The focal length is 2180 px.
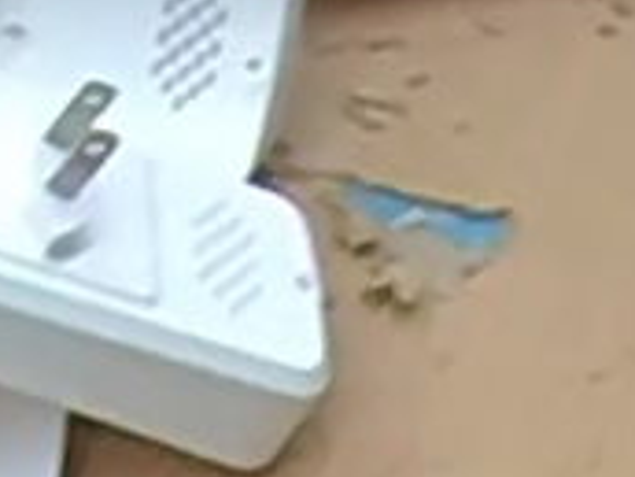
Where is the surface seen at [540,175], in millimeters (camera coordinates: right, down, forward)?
(50, -14, 488)

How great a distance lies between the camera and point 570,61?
514 mm

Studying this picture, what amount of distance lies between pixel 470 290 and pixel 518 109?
0.052 m

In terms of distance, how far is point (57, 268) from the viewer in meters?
0.394

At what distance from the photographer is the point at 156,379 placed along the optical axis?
0.406 meters

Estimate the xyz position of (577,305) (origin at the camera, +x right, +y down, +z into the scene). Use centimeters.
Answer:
(5.7, 1.4, 47.1)

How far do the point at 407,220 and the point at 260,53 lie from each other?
0.161 ft

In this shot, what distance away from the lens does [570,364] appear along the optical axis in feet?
1.497

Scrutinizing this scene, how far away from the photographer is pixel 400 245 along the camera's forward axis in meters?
0.472

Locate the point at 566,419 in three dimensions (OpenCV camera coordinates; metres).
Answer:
(0.051, 0.037, 0.444)

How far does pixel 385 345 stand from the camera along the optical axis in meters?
0.456

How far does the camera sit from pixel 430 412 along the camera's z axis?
44.7cm

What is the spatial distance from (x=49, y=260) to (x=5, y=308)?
0.012 meters

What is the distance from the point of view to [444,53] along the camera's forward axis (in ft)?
1.681

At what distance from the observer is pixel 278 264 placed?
1.412 ft
